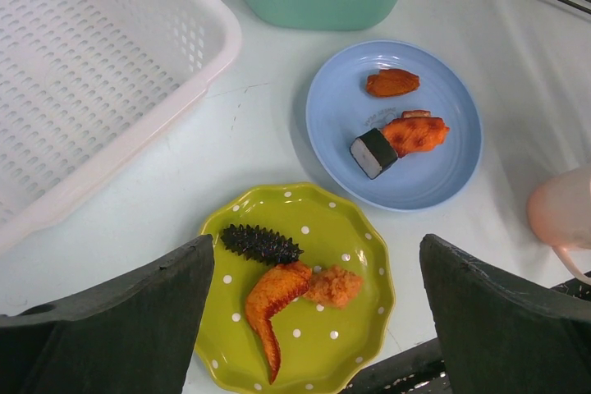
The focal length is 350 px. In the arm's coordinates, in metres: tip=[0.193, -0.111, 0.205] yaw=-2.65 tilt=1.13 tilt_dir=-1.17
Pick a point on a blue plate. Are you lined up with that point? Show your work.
Blue plate: pixel (425, 178)
Where the gripper would land, going straight down: (286, 265)
Gap right in the picture ≈ 0.154 m
Gap up in the picture ≈ 0.097 m
Picture right, in the arm's axes = (cos(yaw), sin(yaw)) = (cos(-2.65), sin(-2.65)) = (-0.882, -0.472)
Picture up, in the arm's axes = (-sin(yaw), cos(yaw)) = (0.472, -0.882)
Move = gap right × picture right + gap up × picture up = 0.154 × (-0.882, -0.472) + 0.097 × (0.472, -0.882) = (-0.090, -0.158) m
Target = tip + move = (0.193, -0.111) + (-0.090, -0.158) = (0.103, -0.269) m
Distance to move = √((-0.090)² + (-0.158)²) = 0.182 m
Lined up (within 0.02 m)? 0.182 ≥ 0.02, so no
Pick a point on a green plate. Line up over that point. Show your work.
Green plate: pixel (296, 209)
Where the gripper would land, going straight down: (286, 265)
Gap right in the picture ≈ 0.012 m
Gap up in the picture ≈ 0.056 m
Picture right, in the arm's axes = (cos(yaw), sin(yaw)) = (cos(-2.65), sin(-2.65)) = (-0.882, -0.472)
Picture up, in the arm's axes = (-sin(yaw), cos(yaw)) = (0.472, -0.882)
Move = gap right × picture right + gap up × picture up = 0.012 × (-0.882, -0.472) + 0.056 × (0.472, -0.882) = (0.016, -0.055) m
Target = tip + move = (0.193, -0.111) + (0.016, -0.055) = (0.209, -0.166) m
Distance to move = √(0.016² + (-0.055)²) = 0.057 m
Lined up before moving (within 0.02 m)? 0.057 ≥ 0.02, so no
